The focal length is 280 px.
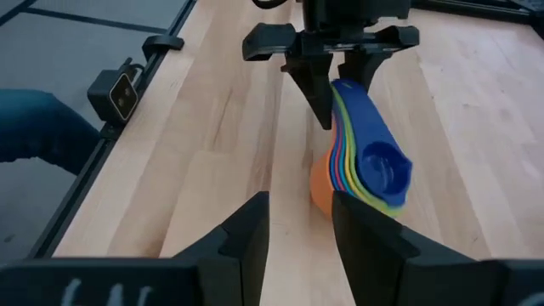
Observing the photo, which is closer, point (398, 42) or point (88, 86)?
point (398, 42)

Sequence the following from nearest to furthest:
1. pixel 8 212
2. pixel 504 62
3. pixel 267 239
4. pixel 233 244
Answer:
pixel 233 244
pixel 267 239
pixel 504 62
pixel 8 212

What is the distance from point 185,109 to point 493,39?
0.618 metres

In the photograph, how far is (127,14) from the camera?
2085 mm

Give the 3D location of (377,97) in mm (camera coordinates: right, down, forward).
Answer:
(158, -87, 415)

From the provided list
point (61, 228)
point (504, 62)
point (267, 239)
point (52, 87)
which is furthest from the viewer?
point (52, 87)

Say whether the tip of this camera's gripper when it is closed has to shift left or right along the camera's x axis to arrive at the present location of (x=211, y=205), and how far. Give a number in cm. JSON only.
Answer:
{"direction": "left", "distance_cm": 7.5}

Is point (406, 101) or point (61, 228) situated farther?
point (406, 101)

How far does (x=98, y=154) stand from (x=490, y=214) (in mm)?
454

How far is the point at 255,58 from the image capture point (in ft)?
0.869

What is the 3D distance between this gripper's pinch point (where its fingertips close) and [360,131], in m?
0.159

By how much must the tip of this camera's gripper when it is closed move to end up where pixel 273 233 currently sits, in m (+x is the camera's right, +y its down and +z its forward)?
(-0.011, 0.060, 0.167)

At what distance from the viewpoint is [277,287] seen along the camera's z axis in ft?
0.809

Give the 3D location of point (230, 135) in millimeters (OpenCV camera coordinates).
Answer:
(-53, -24, 344)

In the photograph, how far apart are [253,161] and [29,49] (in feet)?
7.185

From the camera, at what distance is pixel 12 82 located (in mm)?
1553

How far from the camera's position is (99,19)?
201.9cm

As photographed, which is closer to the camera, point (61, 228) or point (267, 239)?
point (267, 239)

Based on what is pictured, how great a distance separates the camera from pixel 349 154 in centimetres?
23.9

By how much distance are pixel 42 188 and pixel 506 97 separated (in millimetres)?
1562

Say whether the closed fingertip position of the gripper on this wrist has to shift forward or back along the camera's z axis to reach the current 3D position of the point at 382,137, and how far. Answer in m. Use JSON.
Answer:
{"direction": "forward", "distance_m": 0.139}

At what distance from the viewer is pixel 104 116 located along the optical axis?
31.7 centimetres

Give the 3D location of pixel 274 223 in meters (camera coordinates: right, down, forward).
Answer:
(0.002, 0.070, 0.282)

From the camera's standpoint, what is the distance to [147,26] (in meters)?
2.005

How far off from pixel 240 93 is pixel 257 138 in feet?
0.275

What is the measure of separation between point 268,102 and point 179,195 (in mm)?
175

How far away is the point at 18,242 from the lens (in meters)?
1.026
